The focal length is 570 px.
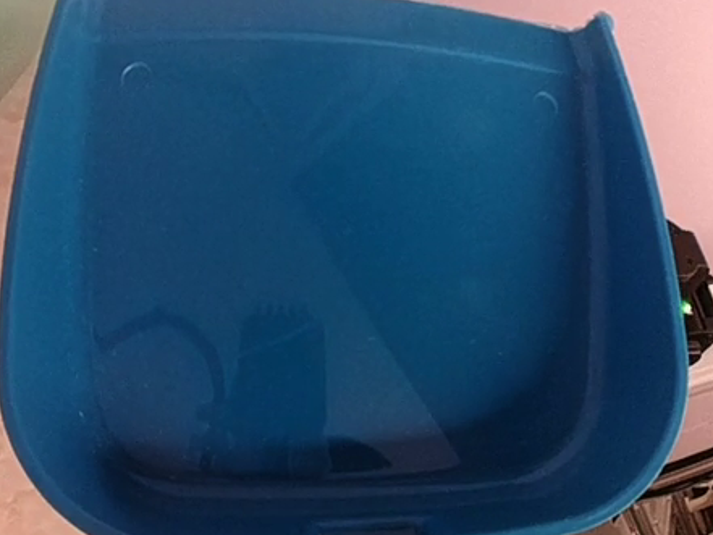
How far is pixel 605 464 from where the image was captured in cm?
9.4

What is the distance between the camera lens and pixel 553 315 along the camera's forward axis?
0.112m

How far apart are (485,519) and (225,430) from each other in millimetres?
48

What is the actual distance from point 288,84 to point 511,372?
0.245ft

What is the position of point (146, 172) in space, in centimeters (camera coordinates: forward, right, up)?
(10.8, -4.2, 1.9)

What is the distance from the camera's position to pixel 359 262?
11.0 centimetres

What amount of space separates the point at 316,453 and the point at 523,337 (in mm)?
47

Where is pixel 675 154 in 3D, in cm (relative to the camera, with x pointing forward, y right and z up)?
(70.4, 44.4, 16.2)

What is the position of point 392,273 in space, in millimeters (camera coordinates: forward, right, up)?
(111, 7, -1)

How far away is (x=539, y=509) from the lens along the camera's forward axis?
0.281 ft

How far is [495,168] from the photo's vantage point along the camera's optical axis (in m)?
0.118

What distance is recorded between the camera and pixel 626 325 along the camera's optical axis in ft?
0.342

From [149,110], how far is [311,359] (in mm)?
61

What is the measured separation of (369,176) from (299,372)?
0.041 m

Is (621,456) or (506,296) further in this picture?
(506,296)

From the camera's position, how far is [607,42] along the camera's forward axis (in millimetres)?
117

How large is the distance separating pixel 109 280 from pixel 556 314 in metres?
0.089

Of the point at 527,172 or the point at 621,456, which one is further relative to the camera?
the point at 527,172

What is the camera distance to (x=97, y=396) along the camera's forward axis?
0.315ft

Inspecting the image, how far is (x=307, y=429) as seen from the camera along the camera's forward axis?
0.102 m

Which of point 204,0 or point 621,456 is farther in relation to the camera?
point 204,0
